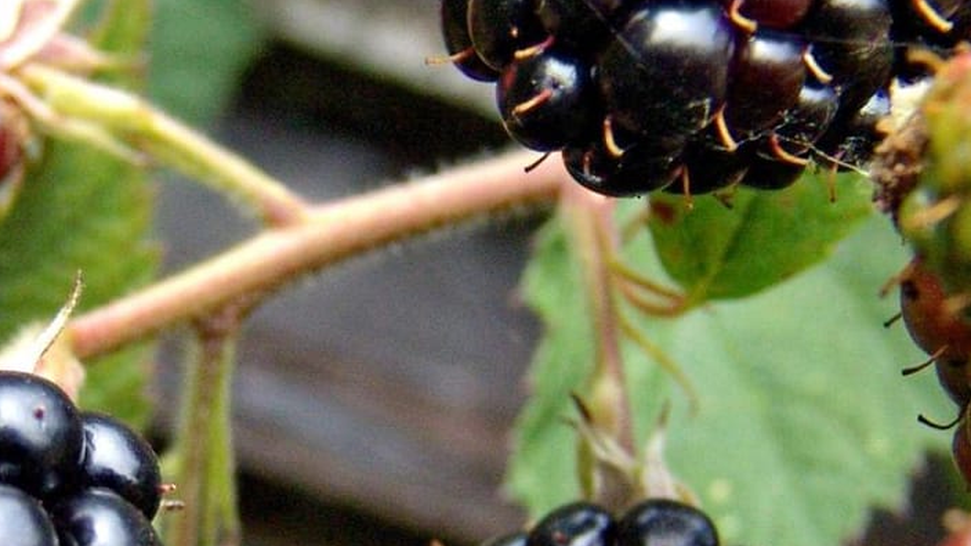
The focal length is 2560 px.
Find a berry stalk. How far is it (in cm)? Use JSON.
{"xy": [318, 245], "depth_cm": 9.8}
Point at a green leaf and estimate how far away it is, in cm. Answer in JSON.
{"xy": [62, 241], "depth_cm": 11.0}
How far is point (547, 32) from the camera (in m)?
0.081
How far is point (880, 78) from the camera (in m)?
0.080
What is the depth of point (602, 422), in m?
0.097
